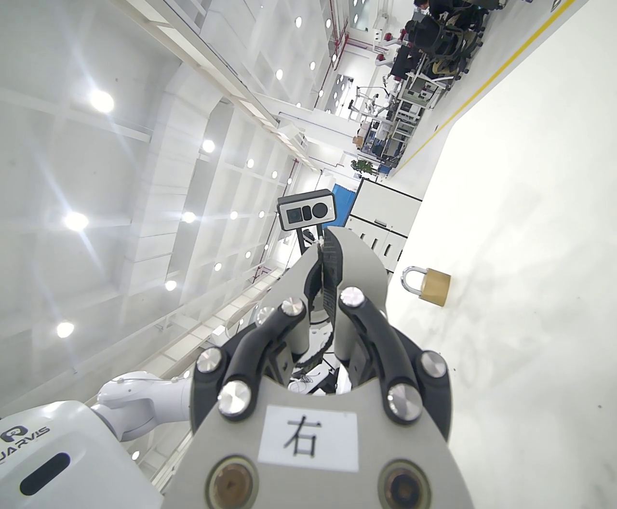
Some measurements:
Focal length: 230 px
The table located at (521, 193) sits 22.3 cm from the camera.
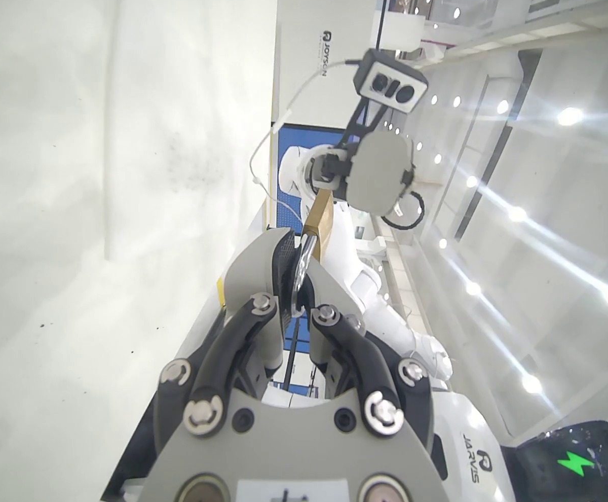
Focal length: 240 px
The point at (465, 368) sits 639.9 cm from the camera.
